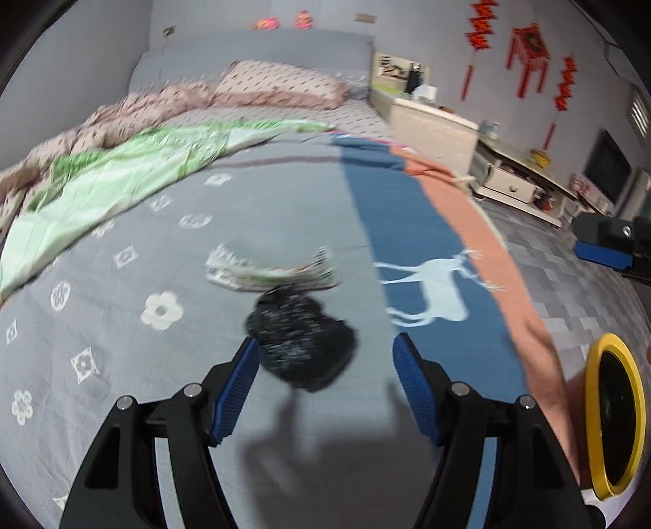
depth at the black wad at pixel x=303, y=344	6.5 inches
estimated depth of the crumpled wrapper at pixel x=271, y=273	8.8 inches
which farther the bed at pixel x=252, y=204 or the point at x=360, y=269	The bed at pixel x=252, y=204
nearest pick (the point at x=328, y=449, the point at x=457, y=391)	The point at x=457, y=391
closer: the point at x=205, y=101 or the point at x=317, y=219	The point at x=317, y=219
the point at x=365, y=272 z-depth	10.2 inches
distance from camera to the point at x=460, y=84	58.0 inches
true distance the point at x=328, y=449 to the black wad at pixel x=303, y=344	3.1 inches
